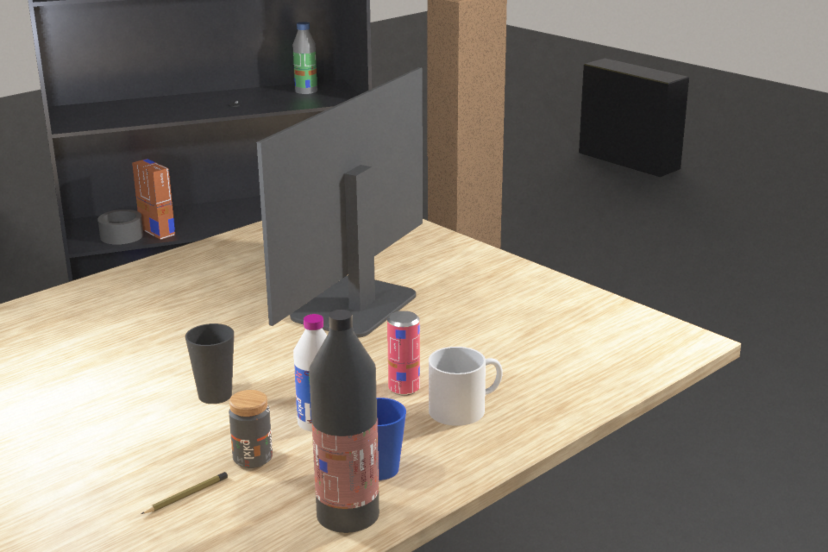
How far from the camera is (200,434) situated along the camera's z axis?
1.804 m

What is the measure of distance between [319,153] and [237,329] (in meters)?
0.377

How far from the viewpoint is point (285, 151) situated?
6.212 ft

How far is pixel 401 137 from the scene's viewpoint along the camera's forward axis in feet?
7.320

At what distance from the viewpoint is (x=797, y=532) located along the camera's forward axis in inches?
102.33

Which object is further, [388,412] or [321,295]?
[321,295]

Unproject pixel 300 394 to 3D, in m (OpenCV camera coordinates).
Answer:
(-0.176, 0.184, 1.791)

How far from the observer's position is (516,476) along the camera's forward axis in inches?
67.01

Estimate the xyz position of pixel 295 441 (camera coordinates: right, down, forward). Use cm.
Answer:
(-18.3, 25.6, 178.5)

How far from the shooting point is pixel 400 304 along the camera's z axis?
2.195 metres

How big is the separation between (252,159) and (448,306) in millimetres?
908

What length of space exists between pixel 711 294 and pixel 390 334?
2.111m

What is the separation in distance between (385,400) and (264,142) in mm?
462

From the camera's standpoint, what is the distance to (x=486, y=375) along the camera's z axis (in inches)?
77.41

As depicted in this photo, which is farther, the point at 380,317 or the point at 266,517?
the point at 380,317

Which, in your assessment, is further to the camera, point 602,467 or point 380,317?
point 602,467

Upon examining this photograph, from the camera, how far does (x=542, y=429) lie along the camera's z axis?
1809 millimetres
